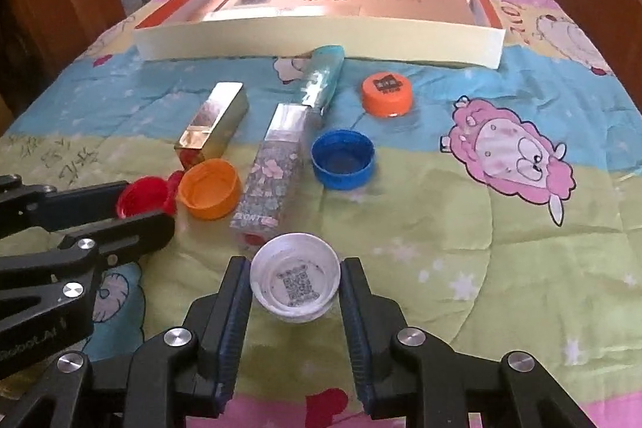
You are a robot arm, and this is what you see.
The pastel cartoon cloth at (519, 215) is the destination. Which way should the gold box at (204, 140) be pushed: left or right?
right
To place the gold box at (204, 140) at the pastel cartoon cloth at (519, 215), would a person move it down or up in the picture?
down
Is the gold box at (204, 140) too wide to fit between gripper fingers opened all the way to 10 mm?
yes
